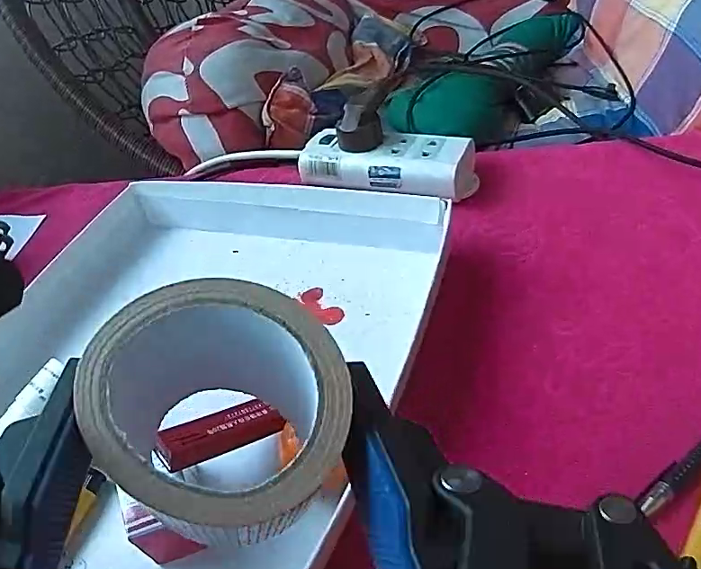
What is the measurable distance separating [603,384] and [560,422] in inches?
1.22

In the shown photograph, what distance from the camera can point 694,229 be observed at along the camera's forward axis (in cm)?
30.6

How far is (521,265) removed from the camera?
0.324 m

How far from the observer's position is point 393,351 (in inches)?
11.66

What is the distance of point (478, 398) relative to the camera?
0.265m

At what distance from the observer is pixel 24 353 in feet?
1.063

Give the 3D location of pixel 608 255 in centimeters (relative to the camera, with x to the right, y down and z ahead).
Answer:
(15.9, -1.3, 31.2)

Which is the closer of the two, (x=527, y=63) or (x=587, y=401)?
(x=587, y=401)

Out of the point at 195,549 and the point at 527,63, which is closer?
the point at 195,549

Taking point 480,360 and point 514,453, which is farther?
point 480,360

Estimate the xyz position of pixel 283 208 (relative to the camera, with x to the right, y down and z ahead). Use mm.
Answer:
(-44, -51, 369)

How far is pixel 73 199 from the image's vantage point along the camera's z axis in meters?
0.487

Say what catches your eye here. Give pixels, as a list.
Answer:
- tape roll (214, 415)

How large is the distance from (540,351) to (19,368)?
32.0 cm

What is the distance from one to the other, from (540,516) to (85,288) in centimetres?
36.2

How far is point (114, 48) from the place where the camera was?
556mm

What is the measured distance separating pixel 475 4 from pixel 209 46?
0.399 meters

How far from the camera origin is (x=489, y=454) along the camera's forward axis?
24.2 centimetres
